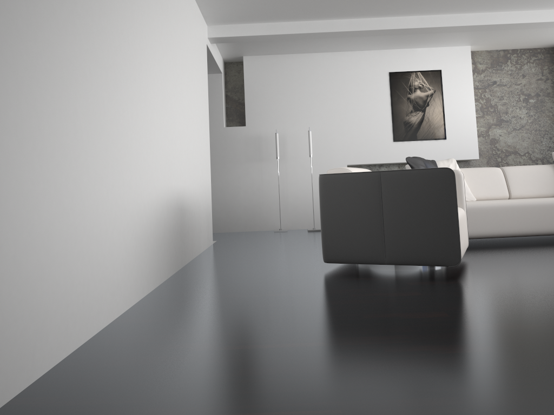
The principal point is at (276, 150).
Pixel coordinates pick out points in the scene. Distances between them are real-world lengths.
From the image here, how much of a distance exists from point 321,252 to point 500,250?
4.76ft

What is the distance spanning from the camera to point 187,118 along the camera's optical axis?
4.13 m

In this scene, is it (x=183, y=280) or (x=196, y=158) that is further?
(x=196, y=158)

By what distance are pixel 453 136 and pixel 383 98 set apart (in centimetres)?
112

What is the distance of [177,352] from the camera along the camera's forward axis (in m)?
1.71

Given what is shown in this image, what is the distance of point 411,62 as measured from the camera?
6813 millimetres

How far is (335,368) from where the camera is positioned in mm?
1493

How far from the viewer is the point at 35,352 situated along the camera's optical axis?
59.2 inches

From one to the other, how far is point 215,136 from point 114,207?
4529mm

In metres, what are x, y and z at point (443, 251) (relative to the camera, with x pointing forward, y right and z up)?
(2.94, 1.03, -0.62)

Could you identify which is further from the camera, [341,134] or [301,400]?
[341,134]

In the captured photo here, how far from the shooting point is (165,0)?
351 centimetres

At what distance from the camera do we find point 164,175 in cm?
324

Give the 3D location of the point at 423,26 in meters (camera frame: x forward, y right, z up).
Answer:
(5.50, 1.70, 1.44)

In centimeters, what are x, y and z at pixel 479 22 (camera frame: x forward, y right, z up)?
(550, 234, 148)

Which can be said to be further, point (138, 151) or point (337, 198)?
point (337, 198)

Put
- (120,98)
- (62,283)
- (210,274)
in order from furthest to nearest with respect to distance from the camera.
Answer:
(210,274) > (120,98) > (62,283)

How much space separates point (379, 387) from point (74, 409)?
2.73ft

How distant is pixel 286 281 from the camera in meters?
2.92

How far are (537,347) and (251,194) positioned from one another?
17.2 ft

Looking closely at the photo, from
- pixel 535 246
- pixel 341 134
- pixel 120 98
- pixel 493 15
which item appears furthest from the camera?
pixel 341 134

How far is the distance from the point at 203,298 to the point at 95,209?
0.85 metres

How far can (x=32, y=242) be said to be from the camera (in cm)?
151
